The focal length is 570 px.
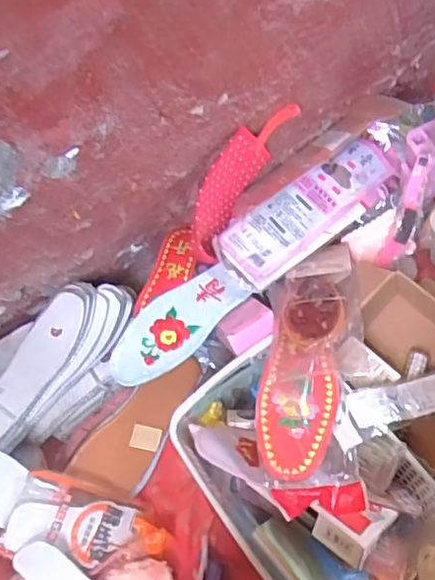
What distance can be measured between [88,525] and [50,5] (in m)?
0.547

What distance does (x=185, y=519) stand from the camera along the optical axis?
0.707 meters

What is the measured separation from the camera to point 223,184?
797mm

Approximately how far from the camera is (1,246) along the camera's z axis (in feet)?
2.269

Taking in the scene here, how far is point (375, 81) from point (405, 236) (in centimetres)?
26.5

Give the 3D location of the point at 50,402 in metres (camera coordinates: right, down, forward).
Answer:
(-0.205, 0.136, 0.741)

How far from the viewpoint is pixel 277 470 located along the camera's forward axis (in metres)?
0.593

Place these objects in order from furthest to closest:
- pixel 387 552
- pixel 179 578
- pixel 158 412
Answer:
pixel 158 412 → pixel 179 578 → pixel 387 552

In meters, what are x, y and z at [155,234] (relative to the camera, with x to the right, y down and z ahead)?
(-0.089, -0.082, 0.825)

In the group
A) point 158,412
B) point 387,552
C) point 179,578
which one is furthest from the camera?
point 158,412

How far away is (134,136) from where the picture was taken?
66.9cm

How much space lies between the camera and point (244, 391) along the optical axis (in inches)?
28.52

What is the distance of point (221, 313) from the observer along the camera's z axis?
75.9 centimetres

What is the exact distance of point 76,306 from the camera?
764 mm

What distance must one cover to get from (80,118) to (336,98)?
0.406 m

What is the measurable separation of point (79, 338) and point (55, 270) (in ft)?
0.321

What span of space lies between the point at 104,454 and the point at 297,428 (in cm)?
25.2

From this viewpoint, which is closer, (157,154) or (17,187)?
(17,187)

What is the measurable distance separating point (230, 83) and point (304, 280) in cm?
27.2

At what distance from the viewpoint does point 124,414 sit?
0.738 meters

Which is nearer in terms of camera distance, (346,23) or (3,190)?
(3,190)

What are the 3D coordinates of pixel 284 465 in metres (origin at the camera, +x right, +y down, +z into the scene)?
(0.070, 0.177, 0.595)

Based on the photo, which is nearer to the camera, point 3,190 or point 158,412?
point 3,190
